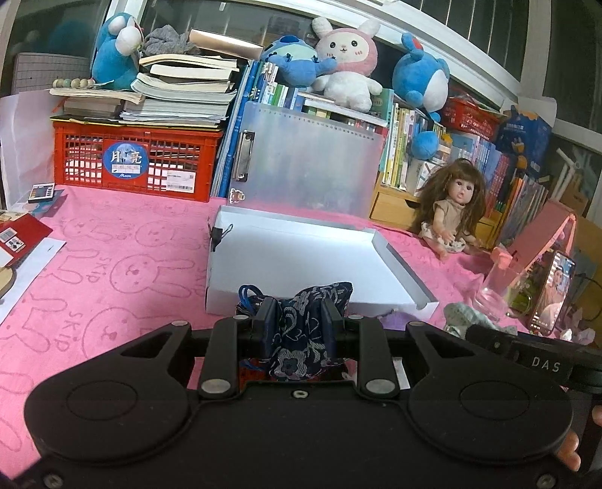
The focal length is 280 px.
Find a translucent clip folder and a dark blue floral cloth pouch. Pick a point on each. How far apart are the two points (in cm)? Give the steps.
Translucent clip folder: at (309, 158), depth ≈ 57.6 cm
Dark blue floral cloth pouch: at (297, 339), depth ≈ 14.0 cm
Offset in the image plane ≈ 21.9 cm
Depth offset = 57.6 − 14.0 = 43.6 cm
Total distance = √(offset in the image plane² + depth offset²) = √(21.9² + 43.6²) = 48.8 cm
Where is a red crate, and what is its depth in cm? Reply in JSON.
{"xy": [132, 158], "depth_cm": 48.0}
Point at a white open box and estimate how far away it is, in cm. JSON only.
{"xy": [226, 297], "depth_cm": 27.3}
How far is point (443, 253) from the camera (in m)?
0.58
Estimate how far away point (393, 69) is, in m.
0.70
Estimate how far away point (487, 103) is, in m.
0.78
